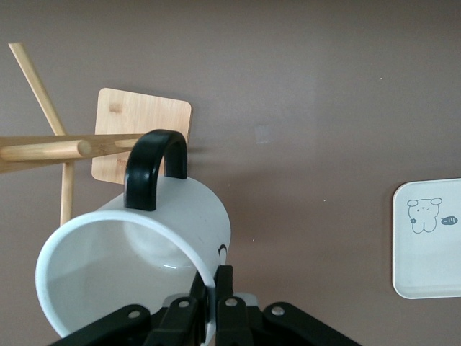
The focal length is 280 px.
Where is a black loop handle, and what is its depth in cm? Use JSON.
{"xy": [159, 143], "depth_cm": 13.2}
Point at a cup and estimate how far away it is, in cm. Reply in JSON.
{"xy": [133, 251], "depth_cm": 20.3}
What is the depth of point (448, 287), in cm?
50.7
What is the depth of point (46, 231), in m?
0.52
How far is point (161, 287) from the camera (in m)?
0.20
